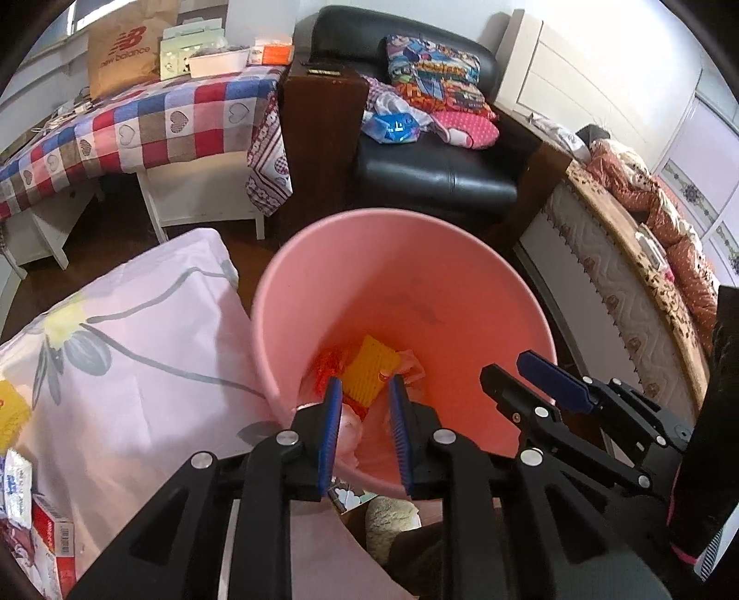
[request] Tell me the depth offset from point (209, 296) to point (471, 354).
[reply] About 0.106 m.
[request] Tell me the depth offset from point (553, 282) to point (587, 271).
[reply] About -0.161 m.
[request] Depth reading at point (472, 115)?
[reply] Looks like 0.739 m.
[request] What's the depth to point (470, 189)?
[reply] Close to 0.727 m.
